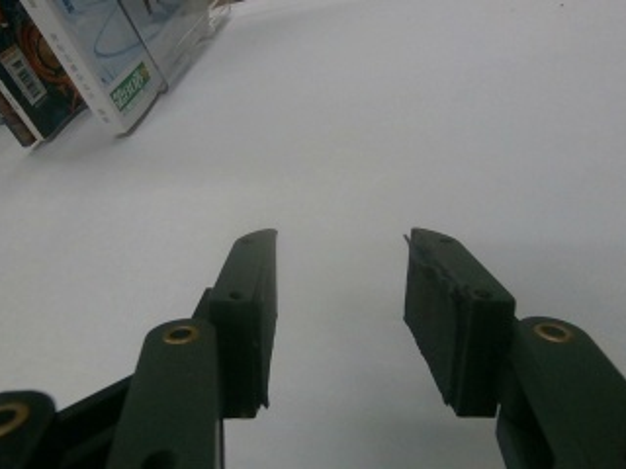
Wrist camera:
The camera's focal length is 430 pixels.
The estimated depth of the spot at pixel 61,106 from the camera is 34 centimetres.
Of the spot at pixel 288,421 and the spot at pixel 441,202, the one in front from the camera's view is the spot at pixel 288,421.
The depth of the books seen at 38,69 is 32 centimetres.
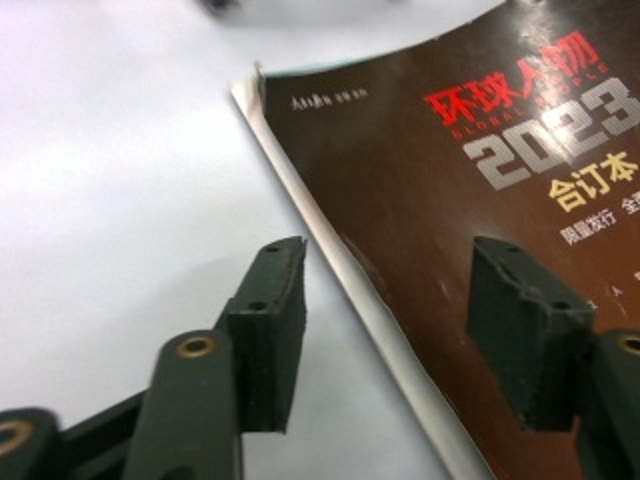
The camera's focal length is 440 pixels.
The estimated depth of the spot at pixel 549,351 from the camera is 6 centimetres.
The depth of the magazine seen at 549,151 is 17 centimetres.
